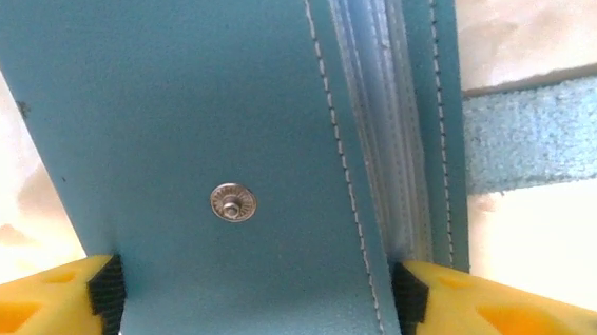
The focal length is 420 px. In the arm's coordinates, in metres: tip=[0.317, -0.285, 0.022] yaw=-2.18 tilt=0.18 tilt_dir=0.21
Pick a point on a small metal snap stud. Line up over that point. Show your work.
Small metal snap stud: at (232, 202)
Spot straight below the gripper: (259, 279)
Offset right in the picture ≈ -0.004 m
Offset up in the picture ≈ 0.024 m
Picture right, in the arm's axes = (cos(yaw), sin(yaw)) = (cos(-2.18), sin(-2.18)) = (-0.572, -0.820)
Picture up, in the arm's axes = (-sin(yaw), cos(yaw)) = (0.820, -0.572)
Move = offset right × picture right + offset up × picture up = -0.004 × (-0.572, -0.820) + 0.024 × (0.820, -0.572) = (0.022, -0.010) m
Target = tip + move = (0.317, -0.285) + (0.022, -0.010) = (0.339, -0.295) m
Distance to move = √(0.022² + (-0.010)²) = 0.024 m
Lined up before moving (within 0.02 m)? 0.024 ≥ 0.02, so no
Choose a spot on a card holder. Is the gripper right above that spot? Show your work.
Card holder: at (189, 114)
Spot straight below the gripper: (259, 279)
Offset right in the picture ≈ -0.011 m
Offset up in the picture ≈ 0.041 m
Picture right, in the arm's axes = (cos(yaw), sin(yaw)) = (cos(-2.18), sin(-2.18)) = (-0.572, -0.820)
Picture up, in the arm's axes = (-sin(yaw), cos(yaw)) = (0.820, -0.572)
Move = offset right × picture right + offset up × picture up = -0.011 × (-0.572, -0.820) + 0.041 × (0.820, -0.572) = (0.040, -0.014) m
Target = tip + move = (0.317, -0.285) + (0.040, -0.014) = (0.357, -0.299) m
Distance to move = √(0.040² + (-0.014)²) = 0.042 m
Lined up (within 0.02 m)? 0.042 ≥ 0.02, so no
